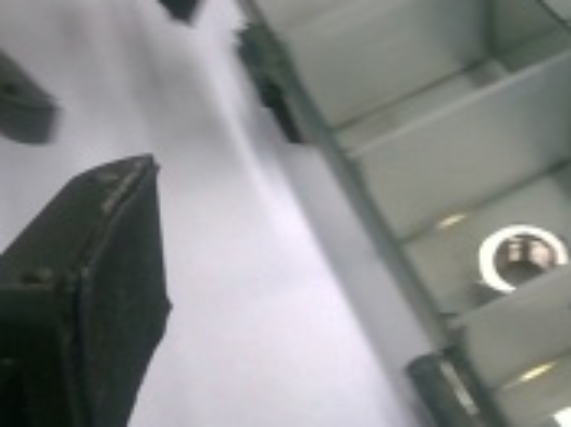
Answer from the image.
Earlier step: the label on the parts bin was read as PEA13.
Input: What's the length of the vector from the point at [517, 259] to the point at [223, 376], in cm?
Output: 8.3
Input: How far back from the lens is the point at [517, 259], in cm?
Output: 18.2
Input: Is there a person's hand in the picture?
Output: No, there isn't.
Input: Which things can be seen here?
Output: Dark gripper parts, a white surface, a grey box with dividers, and a shiny ring-shaped object.
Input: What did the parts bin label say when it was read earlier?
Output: The parts bin label said PEA13.
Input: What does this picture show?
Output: A dark gripper finger is over a white surface beside a grey compartmented box that has a shiny ring-shaped object in one of its sections.
